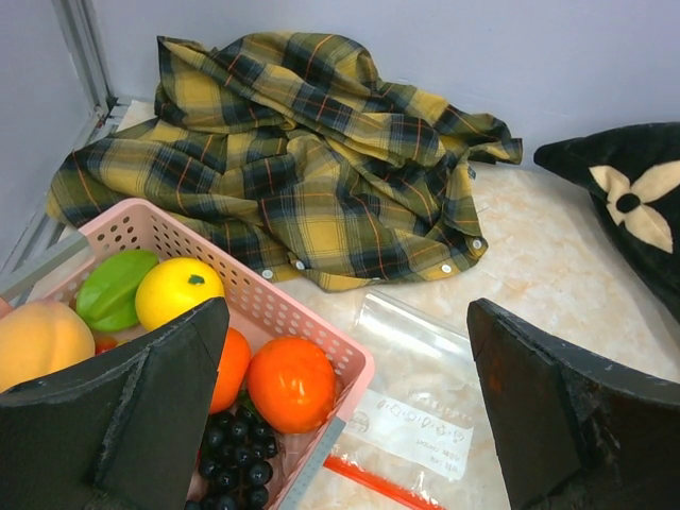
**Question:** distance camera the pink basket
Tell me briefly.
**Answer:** The pink basket lies at roughly 41.4 centimeters from the camera.

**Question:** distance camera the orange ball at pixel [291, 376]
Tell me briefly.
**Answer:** The orange ball at pixel [291, 376] lies at roughly 35.1 centimeters from the camera.

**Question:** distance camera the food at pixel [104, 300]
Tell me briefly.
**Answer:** The food at pixel [104, 300] lies at roughly 37.5 centimeters from the camera.

